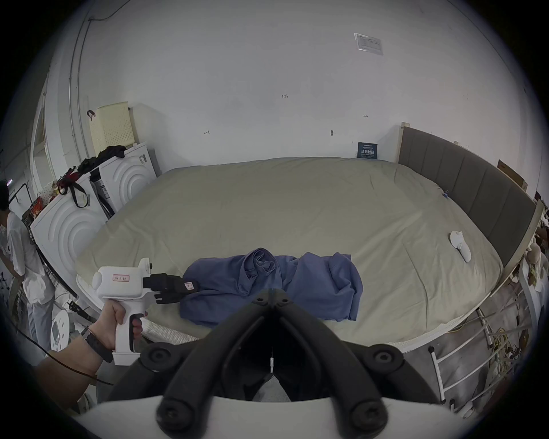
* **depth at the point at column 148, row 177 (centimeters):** 114.2
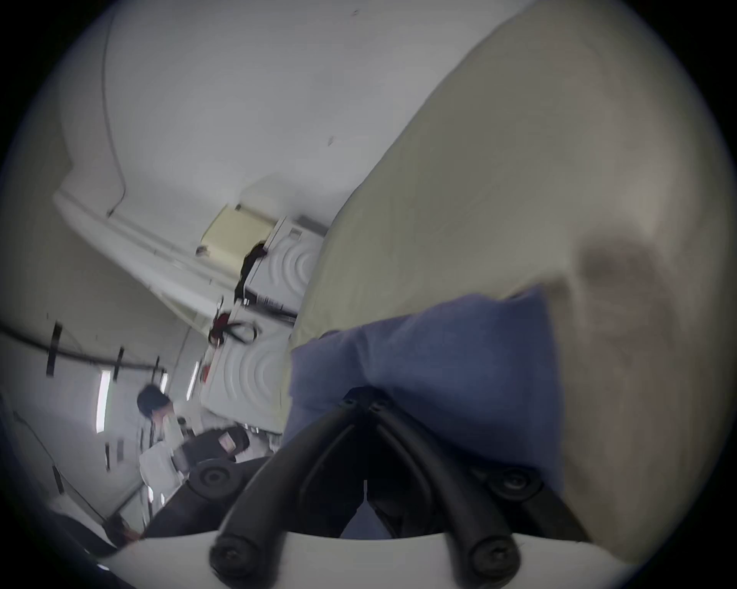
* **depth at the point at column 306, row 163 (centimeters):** 107.7
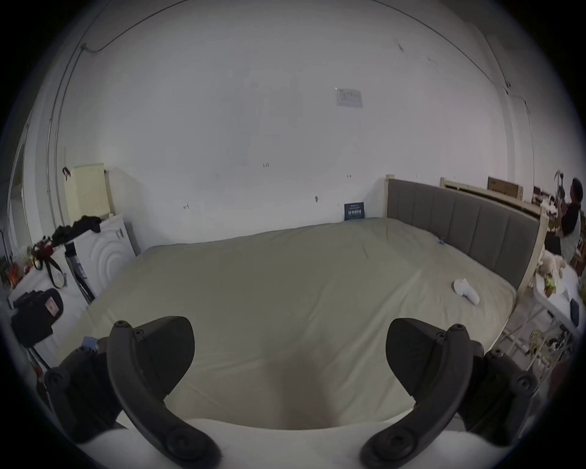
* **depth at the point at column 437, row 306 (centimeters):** 41.1
